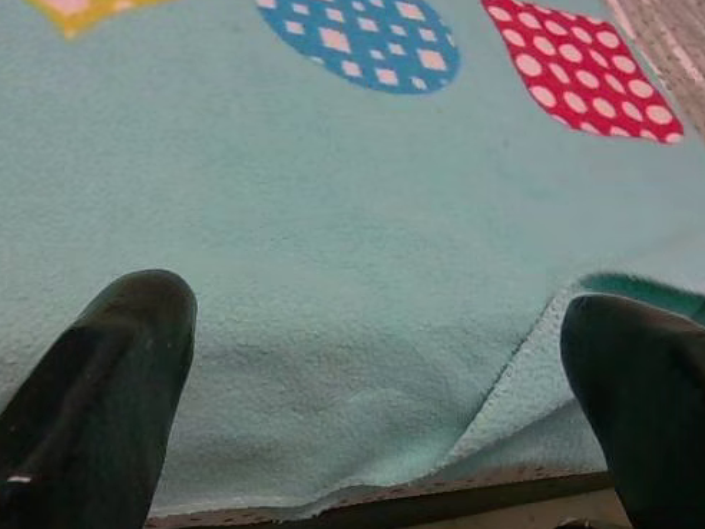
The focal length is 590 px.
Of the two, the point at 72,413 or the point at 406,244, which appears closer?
the point at 72,413

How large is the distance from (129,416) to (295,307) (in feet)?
0.452

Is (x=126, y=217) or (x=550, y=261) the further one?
(x=550, y=261)

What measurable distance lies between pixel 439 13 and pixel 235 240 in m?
0.251

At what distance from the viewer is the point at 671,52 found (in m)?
0.526

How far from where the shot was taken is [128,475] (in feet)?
0.237

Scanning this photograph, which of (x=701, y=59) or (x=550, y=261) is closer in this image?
(x=550, y=261)

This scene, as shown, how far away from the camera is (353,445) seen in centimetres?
22.0

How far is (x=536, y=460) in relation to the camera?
0.917ft

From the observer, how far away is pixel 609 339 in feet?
0.295

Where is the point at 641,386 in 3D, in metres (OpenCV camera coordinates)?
(0.040, 0.017, 0.080)

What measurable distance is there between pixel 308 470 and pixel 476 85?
9.55 inches

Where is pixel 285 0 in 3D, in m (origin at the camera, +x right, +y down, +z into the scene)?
(-0.037, -0.145, 0.324)

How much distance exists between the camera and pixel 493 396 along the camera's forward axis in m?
0.232

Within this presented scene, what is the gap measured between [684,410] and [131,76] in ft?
0.780

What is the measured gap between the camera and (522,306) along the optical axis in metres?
0.251

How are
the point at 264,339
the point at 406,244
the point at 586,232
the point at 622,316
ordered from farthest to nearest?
the point at 586,232, the point at 406,244, the point at 264,339, the point at 622,316

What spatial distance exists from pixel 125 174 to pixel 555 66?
0.312 metres

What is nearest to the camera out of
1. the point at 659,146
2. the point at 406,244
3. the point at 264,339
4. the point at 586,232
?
the point at 264,339

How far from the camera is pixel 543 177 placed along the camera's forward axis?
0.316m

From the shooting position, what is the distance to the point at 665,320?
0.083 meters

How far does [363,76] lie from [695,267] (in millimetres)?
200

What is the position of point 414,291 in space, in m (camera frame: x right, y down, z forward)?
(0.025, 0.011, 0.234)
